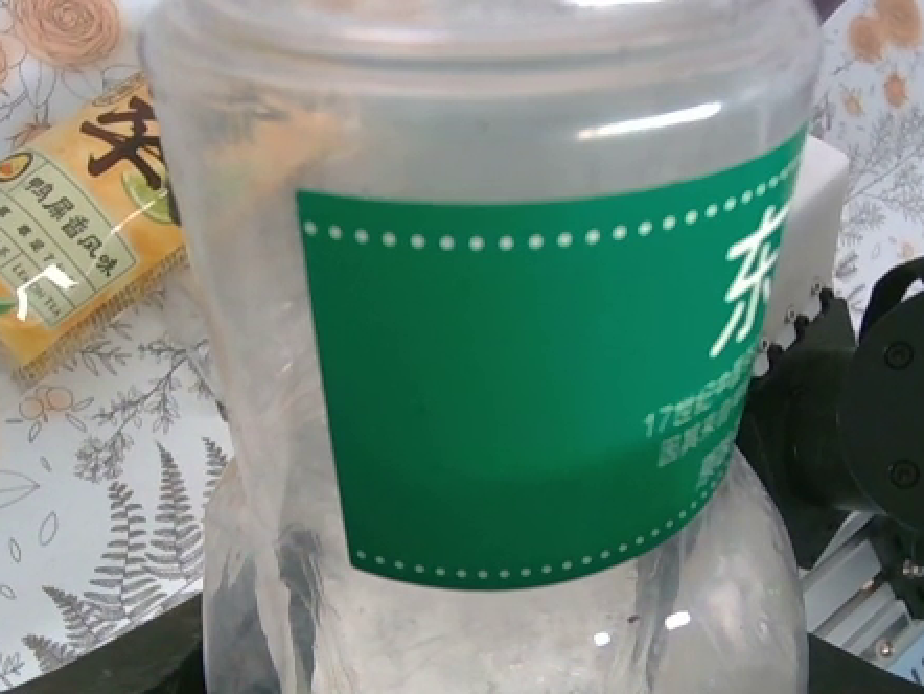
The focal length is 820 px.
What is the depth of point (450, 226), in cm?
6.2
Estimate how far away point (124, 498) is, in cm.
32.0
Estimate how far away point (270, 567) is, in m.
0.085
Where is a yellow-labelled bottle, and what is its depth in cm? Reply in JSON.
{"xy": [42, 228], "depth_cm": 26.1}
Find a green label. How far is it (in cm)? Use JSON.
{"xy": [542, 345], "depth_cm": 6.7}
